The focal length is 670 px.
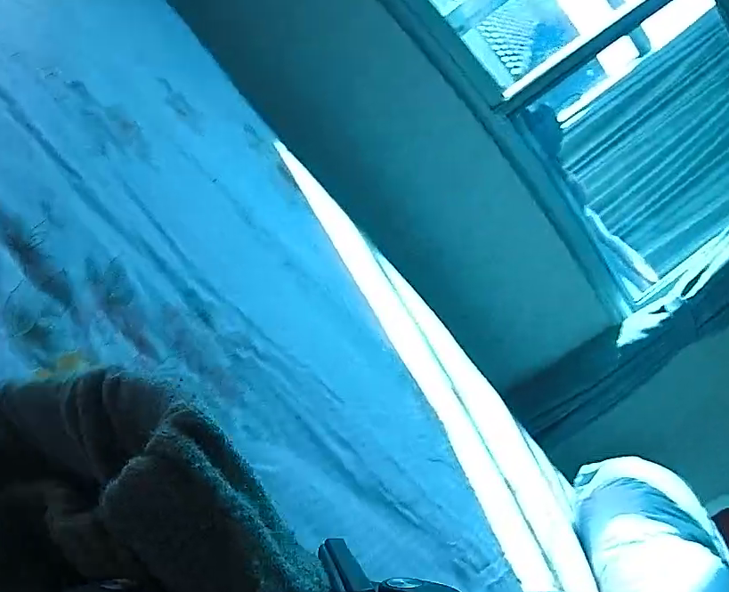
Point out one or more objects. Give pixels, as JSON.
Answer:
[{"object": "grey-green fleece pants", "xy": [118, 491]}]

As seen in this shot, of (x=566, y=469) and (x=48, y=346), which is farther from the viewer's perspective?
(x=566, y=469)

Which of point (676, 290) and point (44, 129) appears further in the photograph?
point (676, 290)

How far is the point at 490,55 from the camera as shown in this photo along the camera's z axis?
184.1 cm

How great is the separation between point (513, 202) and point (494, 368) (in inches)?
20.14

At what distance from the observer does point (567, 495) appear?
4.927ft

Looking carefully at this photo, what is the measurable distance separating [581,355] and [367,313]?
4.404ft

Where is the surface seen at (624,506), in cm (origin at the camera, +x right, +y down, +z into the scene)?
(55.2, 41.1, 126.2)

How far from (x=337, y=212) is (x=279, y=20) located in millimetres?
617

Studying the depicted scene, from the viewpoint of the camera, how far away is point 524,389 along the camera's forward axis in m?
2.054

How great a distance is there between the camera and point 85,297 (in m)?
0.340

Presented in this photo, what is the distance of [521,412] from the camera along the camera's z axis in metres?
1.993

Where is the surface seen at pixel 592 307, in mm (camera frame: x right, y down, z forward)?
(704, 18, 1976)

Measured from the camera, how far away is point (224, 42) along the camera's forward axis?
153.1 centimetres

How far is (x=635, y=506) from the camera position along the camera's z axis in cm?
125.1

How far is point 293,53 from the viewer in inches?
61.94

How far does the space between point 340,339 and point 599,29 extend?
1.504 meters

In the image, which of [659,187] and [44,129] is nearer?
[44,129]
